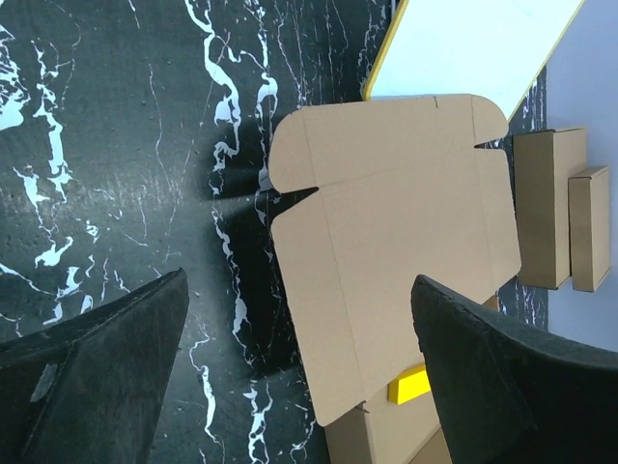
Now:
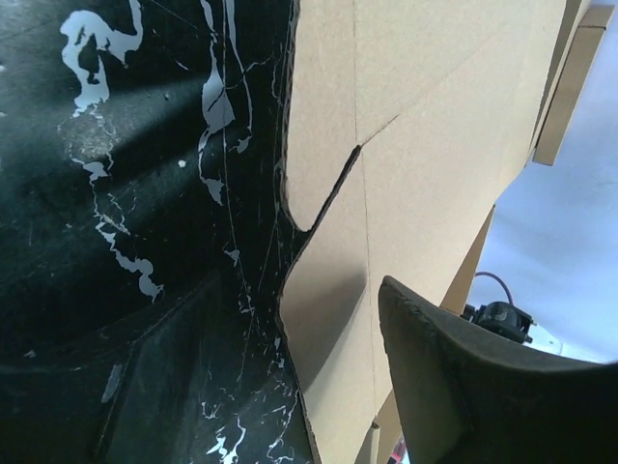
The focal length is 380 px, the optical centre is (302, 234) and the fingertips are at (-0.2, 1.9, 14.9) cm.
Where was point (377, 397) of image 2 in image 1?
[364, 387]
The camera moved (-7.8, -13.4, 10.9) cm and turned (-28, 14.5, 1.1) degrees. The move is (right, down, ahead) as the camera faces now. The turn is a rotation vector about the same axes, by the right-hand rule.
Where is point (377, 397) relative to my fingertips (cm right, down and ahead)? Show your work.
Match in image 1: (364, 387)
Lens distortion: small
Corrected for the turn = (364, 387) rotated by (28, -14.5, -1.1) degrees = (265, 192)
Shift in y = 192 − 397 = -205 px
Pixels from centre = 192 − 234 = -42 px
Depth = (focal length × move down − pixels from centre × move ahead) ÷ shift = (380 × (-13.4) − (-42) × 10.9) ÷ (-205) = (-5092 − (-457.8)) ÷ (-205) = -4634.2 ÷ (-205) = 22.6 cm
Right of the camera = (x − centre x) × depth ÷ focal length = (377 − 302) × 22.6 ÷ 380 = 4.5 cm
Down from the camera = (y − centre y) × depth ÷ focal length = (397 − 234) × 22.6 ÷ 380 = 9.7 cm
Offset = (right, down, depth) − fingertips = (4.5, 9.7, 22.6) − (-0.2, 1.9, 14.9) = (4.7, 7.8, 7.7) cm
Between the fingers? no
